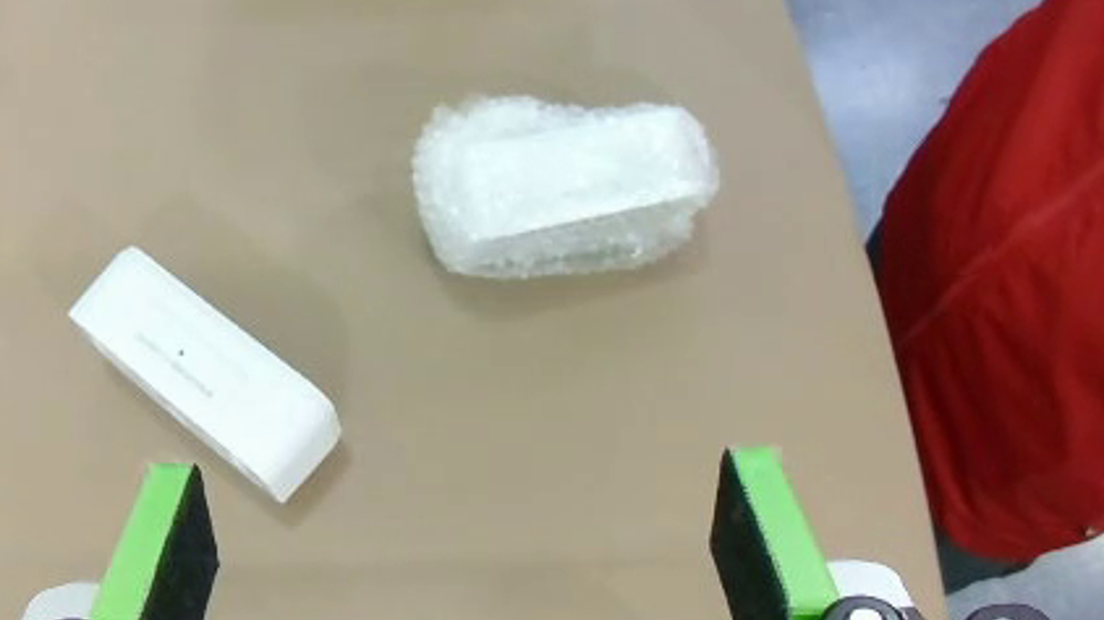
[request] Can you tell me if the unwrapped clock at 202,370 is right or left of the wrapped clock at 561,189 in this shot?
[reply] left
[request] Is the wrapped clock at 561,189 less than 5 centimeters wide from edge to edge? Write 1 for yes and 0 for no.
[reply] 0
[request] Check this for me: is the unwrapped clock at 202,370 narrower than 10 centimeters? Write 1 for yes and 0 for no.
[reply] 1
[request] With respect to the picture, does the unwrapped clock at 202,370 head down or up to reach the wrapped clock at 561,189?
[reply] up
